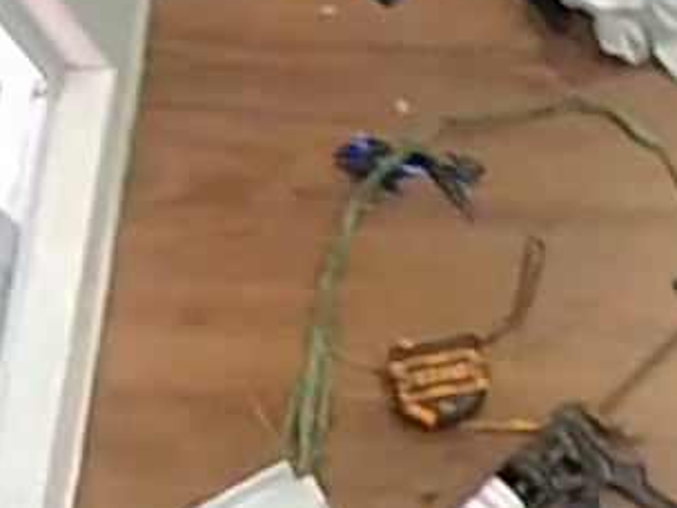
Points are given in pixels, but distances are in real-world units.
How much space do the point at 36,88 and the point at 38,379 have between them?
0.958ft

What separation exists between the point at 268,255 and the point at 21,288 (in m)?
0.23

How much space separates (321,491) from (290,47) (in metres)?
0.46

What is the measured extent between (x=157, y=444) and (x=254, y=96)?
35.9 centimetres

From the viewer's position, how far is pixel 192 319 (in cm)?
141.0

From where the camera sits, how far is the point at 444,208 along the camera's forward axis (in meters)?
1.41

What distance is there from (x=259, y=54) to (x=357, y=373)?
0.36 metres

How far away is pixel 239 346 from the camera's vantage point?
1402 mm

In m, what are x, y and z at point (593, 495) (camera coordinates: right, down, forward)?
(0.230, 0.219, 1.278)

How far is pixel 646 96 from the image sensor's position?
1.41 m

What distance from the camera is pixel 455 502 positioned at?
4.201 feet

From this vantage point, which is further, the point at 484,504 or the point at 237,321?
the point at 237,321

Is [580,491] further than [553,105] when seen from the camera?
No

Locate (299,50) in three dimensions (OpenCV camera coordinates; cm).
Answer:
(-3.9, -20.9, 147.0)

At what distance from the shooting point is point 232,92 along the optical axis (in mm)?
1463

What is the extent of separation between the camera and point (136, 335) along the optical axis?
1.41 m

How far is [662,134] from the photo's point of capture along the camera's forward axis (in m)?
1.40

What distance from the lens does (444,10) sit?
146.8 centimetres

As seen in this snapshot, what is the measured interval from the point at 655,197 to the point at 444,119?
22.5cm

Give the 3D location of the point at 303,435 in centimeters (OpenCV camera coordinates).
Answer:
(-3.1, 17.0, 134.8)
